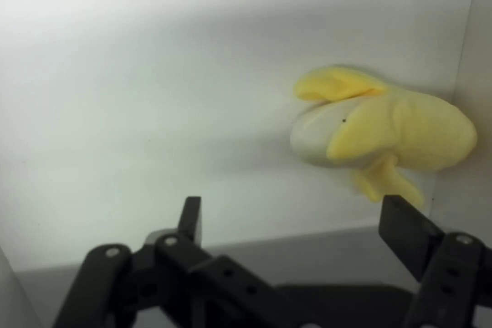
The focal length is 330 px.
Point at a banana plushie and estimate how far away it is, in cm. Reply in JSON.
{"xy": [388, 130], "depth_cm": 19.6}
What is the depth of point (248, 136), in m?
0.253
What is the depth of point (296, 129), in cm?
22.4
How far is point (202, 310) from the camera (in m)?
0.098
